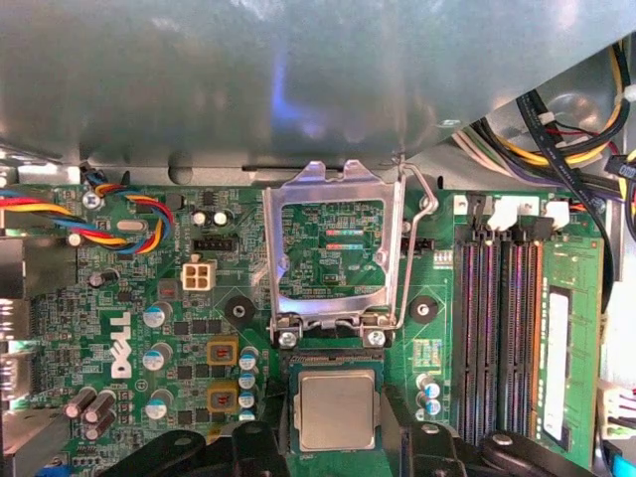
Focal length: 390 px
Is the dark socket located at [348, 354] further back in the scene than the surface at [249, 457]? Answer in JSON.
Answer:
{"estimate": true}
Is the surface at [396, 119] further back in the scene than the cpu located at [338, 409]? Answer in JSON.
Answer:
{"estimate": false}
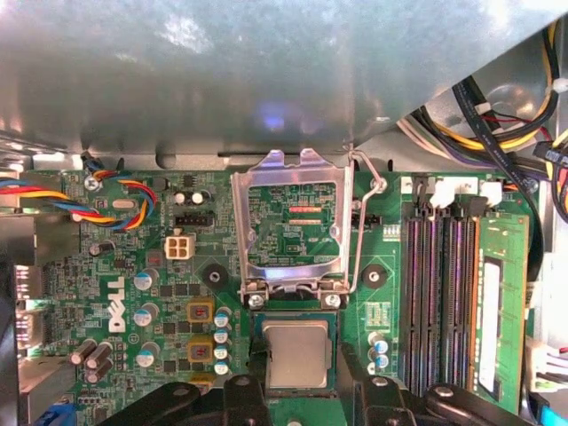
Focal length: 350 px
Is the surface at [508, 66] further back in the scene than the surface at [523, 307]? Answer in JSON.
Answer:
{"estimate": true}
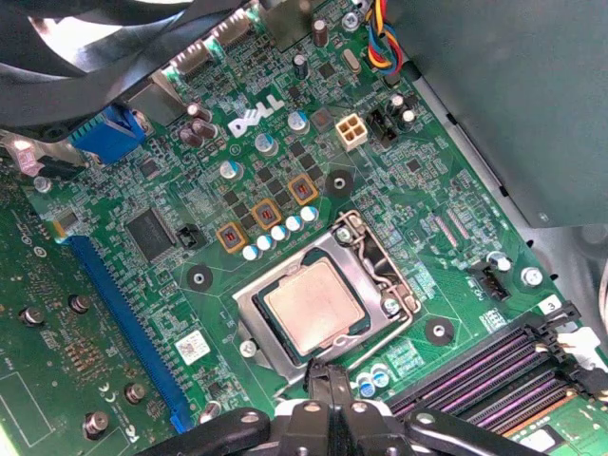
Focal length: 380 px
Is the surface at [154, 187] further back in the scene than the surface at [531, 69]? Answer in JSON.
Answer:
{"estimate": true}
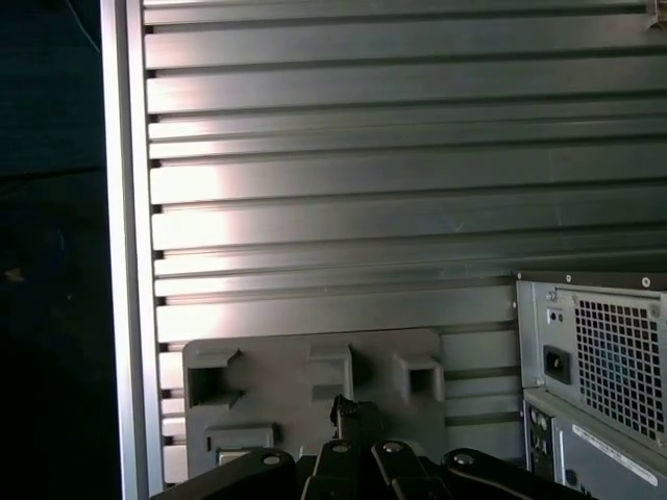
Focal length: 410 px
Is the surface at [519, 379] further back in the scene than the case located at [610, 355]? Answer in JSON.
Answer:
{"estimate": true}
